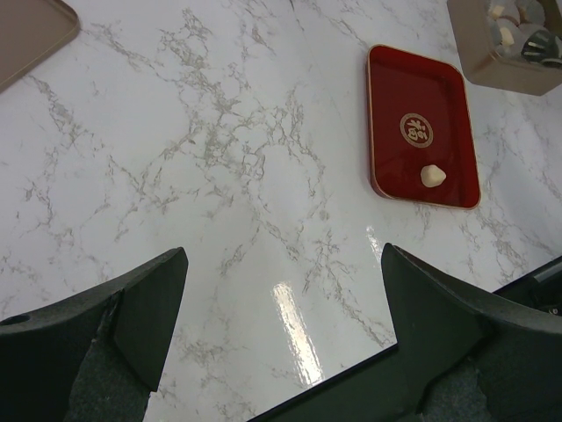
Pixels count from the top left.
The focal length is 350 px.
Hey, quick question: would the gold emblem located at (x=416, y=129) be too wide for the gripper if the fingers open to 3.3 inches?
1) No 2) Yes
1
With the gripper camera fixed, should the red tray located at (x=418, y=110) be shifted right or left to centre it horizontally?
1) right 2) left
2
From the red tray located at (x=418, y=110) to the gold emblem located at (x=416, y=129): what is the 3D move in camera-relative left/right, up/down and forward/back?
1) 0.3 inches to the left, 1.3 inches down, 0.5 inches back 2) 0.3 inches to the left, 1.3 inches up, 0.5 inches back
1
